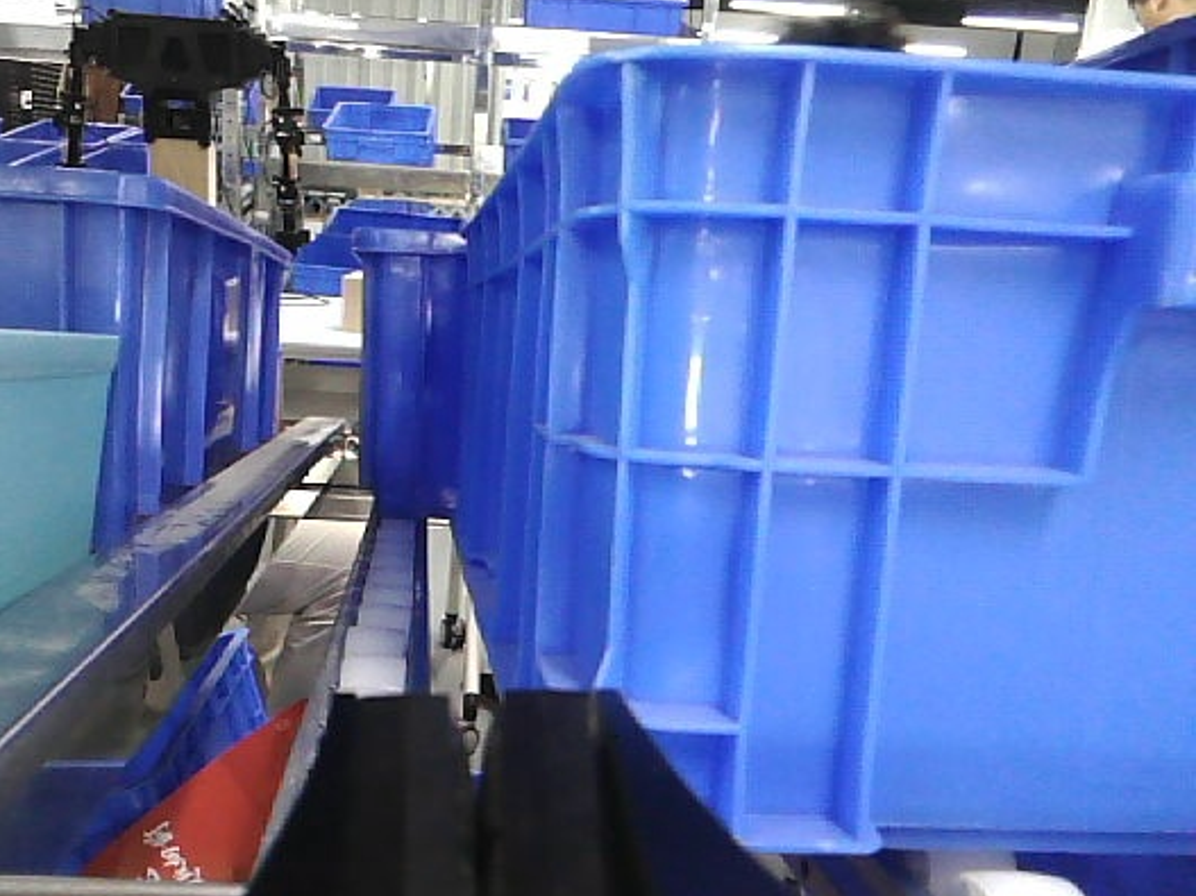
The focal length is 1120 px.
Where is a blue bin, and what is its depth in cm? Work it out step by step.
Position in the image: (829, 470)
Edge pixels: (826, 51), (826, 849)
Apparent size = 849 - 51 = 798 px
Physical size: about 17.0 cm
Depth = focal length * physical size / apparent size = 1120 * 17.0 / 798 = 23.9 cm
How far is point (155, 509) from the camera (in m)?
0.550
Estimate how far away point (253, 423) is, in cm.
83.4
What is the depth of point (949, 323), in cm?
23.2
